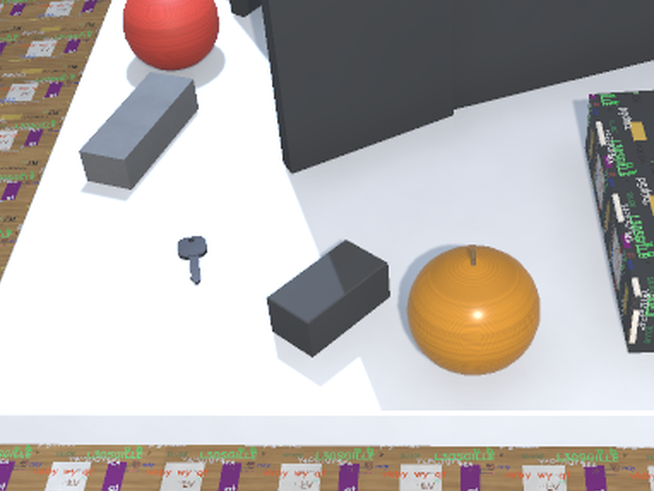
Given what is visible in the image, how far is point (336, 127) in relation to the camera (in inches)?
31.92

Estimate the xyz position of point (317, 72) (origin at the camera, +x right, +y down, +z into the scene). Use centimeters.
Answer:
(-0.6, -11.0, 77.8)

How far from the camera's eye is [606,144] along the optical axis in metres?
0.741

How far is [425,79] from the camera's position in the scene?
82.2 centimetres

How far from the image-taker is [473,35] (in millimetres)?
828

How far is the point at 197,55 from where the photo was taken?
2.988 ft

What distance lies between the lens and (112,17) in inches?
39.63

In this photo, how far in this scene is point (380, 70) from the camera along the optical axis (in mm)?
801

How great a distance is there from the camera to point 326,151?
0.818 metres

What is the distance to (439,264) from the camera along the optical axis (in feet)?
2.110

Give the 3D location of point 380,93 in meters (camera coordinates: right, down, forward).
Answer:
(0.036, -0.101, 0.811)
